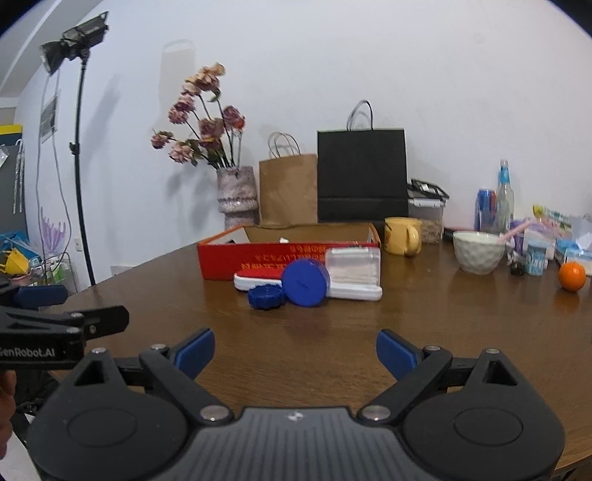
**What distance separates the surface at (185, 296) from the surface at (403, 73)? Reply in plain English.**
It's about 88.2 cm.

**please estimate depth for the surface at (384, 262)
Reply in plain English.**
56.4 cm from the camera.

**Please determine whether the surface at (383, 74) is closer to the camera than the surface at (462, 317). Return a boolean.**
False

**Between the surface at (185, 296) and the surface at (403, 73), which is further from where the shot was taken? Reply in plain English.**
I'd go with the surface at (403, 73).

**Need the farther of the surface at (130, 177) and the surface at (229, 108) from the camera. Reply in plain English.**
I'd go with the surface at (130, 177).

